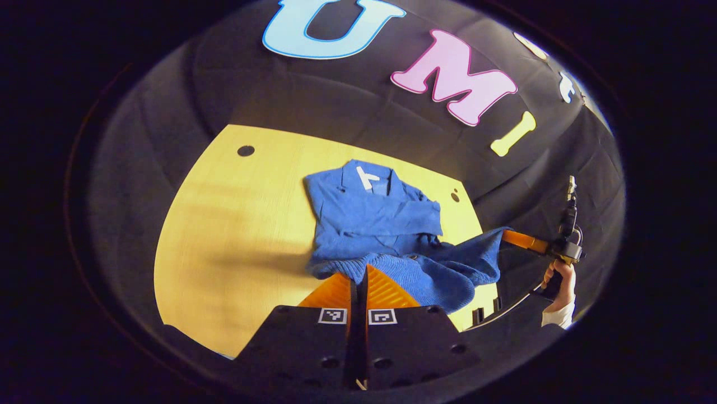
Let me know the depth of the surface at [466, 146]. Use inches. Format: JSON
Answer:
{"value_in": 21.3}
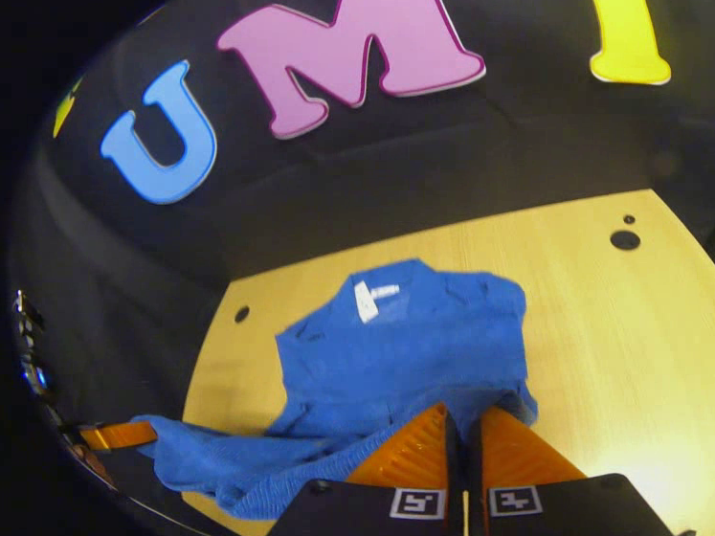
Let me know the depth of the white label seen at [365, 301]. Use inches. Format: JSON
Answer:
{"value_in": 21.6}
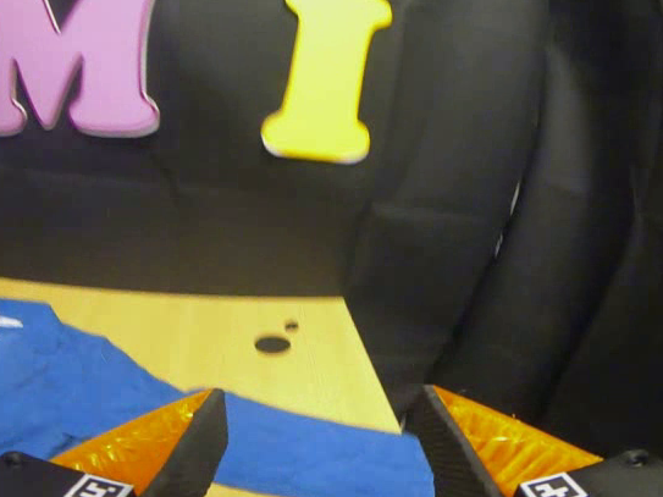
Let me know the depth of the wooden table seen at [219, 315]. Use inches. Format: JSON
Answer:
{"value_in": 24.0}
